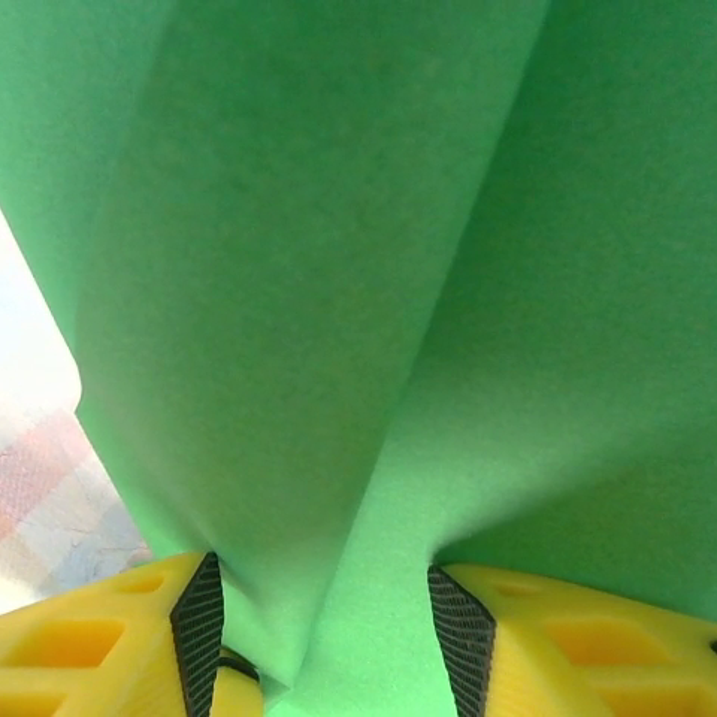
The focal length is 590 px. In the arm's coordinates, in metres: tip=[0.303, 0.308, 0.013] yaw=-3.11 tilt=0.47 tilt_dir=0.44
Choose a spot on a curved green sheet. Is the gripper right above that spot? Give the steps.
Curved green sheet: at (393, 312)
Going straight down, the gripper lands at: (340, 569)
Offset right in the image ≈ 0.007 m
Offset up in the image ≈ 0.051 m
Image right, in the arm's axes = (cos(yaw), sin(yaw)) = (cos(-3.11), sin(-3.11)) = (-1.000, -0.032)
Image up, in the arm's axes = (-sin(yaw), cos(yaw)) = (0.032, -1.000)
Move = offset right × image right + offset up × image up = 0.007 × (-1.000, -0.032) + 0.051 × (0.032, -1.000) = (-0.005, -0.051) m
Goal = tip + move = (0.303, 0.308) + (-0.005, -0.051) = (0.298, 0.257) m
Distance to move = √((-0.005)² + (-0.051)²) = 0.051 m
Lined up (within 0.02 m)? 0.051 ≥ 0.02, so no
